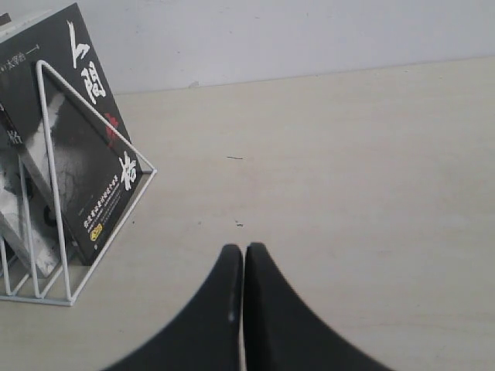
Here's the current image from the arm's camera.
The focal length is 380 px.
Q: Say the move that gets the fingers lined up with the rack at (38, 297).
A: 18.3 cm left, 15.5 cm down
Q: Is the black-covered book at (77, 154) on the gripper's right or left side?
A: left
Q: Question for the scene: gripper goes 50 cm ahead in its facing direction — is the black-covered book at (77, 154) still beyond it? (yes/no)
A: no
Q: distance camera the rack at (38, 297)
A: approx. 34.3 cm
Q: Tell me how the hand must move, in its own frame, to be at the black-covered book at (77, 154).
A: 15.5 cm left, 4.0 cm down, 24.4 cm forward
